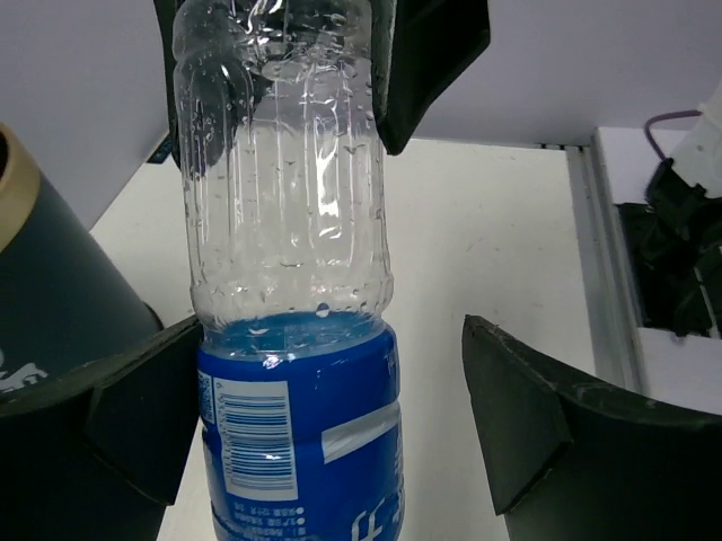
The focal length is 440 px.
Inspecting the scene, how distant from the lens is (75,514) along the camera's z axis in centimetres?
7.9

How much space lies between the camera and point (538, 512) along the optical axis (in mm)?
87

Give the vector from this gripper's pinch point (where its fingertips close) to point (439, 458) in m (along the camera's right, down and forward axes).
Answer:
(0.089, 0.161, 0.277)

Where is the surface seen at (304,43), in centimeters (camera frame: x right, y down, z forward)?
(-1.2, -5.7, 10.9)

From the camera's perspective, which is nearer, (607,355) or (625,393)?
(625,393)

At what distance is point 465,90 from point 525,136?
0.452 ft

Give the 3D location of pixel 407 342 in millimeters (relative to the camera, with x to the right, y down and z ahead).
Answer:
(63, 77, 508)

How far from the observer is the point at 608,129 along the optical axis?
72.5 centimetres

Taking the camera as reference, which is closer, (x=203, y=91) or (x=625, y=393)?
(x=625, y=393)

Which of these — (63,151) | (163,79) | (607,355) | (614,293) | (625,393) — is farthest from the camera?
(163,79)

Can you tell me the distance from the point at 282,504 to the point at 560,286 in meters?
0.515

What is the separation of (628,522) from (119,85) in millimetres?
810

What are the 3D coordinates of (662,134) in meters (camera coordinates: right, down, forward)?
(0.502, -0.227, 0.708)

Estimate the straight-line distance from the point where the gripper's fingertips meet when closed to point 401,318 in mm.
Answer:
386

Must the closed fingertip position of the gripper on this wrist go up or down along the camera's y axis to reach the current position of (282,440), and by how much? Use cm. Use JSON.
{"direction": "down", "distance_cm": 2.3}

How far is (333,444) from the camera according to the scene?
0.107 meters

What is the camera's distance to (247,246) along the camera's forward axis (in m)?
0.113

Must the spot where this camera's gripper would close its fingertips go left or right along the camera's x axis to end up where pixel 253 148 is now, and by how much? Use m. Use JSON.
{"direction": "left", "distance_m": 0.020}

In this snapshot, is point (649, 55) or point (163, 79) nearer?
point (649, 55)

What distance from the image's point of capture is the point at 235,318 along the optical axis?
11.4 cm

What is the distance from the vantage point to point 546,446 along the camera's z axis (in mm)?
84

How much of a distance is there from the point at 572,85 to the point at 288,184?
737 millimetres

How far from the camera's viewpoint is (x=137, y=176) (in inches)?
28.76

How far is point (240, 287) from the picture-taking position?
0.373 feet

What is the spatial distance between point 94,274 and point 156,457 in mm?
331

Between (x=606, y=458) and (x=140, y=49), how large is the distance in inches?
33.65

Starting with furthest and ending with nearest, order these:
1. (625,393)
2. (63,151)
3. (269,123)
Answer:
(63,151) > (269,123) > (625,393)
